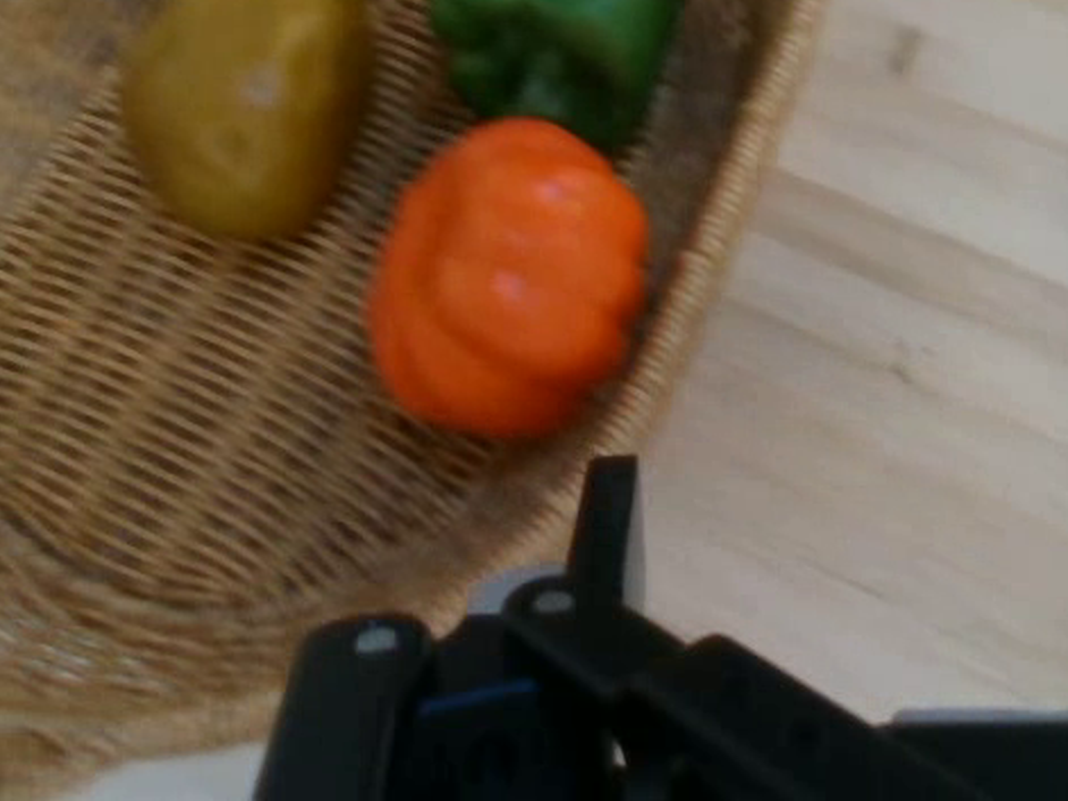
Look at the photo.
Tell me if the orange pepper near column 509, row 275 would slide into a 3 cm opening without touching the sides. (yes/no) No
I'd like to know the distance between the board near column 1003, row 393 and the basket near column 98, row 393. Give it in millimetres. 257
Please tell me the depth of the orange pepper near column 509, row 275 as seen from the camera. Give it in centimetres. 32.7
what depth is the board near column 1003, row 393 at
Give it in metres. 0.395
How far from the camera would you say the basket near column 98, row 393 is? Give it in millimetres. 391
